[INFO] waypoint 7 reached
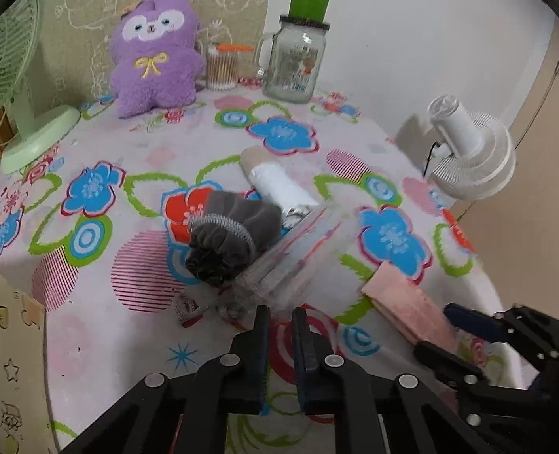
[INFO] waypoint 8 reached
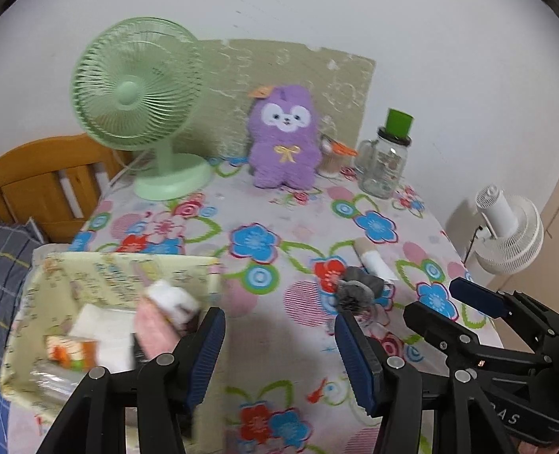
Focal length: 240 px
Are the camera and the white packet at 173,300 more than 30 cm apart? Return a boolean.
False

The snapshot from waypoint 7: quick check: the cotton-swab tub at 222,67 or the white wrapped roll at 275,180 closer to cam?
The white wrapped roll.

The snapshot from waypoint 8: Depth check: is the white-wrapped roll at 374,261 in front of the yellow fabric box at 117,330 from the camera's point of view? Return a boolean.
False

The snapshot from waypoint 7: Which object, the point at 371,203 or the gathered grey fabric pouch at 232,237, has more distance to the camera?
The point at 371,203.

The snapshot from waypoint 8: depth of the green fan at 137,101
25.2 cm.

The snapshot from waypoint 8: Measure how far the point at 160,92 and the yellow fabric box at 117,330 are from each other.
29.2 cm.

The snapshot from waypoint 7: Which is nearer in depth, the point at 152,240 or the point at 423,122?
The point at 152,240.

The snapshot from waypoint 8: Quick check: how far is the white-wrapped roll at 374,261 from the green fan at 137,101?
39.0 cm.

